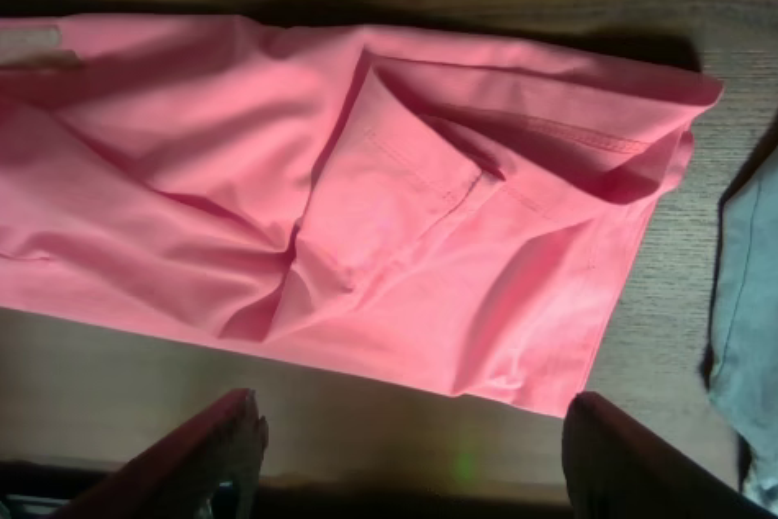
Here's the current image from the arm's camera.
### Determine the axial distance between the fingertips and the pink fabric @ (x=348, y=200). Reply in plain English.
0.118m ahead.

### Lateral shift needed to align the end effector with the pink fabric? Reply in plain English.
Around 0.025m left.

